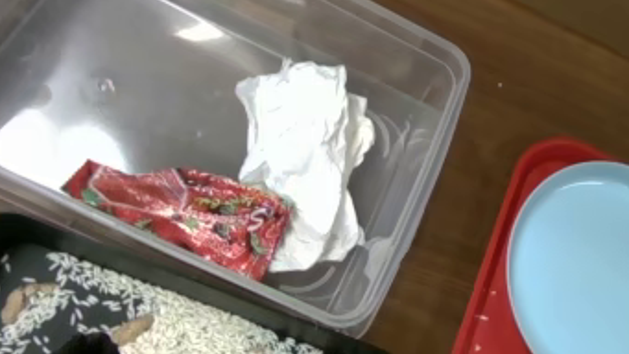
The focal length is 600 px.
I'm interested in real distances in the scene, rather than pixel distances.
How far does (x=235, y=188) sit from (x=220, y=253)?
0.041m

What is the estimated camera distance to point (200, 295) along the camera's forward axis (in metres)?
0.399

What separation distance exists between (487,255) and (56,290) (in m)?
0.283

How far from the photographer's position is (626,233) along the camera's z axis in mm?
444

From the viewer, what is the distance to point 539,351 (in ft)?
1.332

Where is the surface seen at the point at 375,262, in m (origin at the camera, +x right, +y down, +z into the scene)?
(0.042, 0.057, 0.404)

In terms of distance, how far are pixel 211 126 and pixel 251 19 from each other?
8.5 centimetres

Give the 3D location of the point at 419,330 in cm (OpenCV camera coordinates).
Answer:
(7.3, 10.6, 41.2)

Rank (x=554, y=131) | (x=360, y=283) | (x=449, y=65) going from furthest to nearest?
(x=554, y=131) → (x=360, y=283) → (x=449, y=65)

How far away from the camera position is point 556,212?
0.443 metres

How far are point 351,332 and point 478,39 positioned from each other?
0.264 m

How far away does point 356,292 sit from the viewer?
0.407 meters

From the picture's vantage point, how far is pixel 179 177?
0.403 meters

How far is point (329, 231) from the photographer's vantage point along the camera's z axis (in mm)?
396

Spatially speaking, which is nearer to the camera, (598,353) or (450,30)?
(598,353)

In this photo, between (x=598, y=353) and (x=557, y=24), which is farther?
(x=557, y=24)

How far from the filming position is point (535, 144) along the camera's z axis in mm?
452
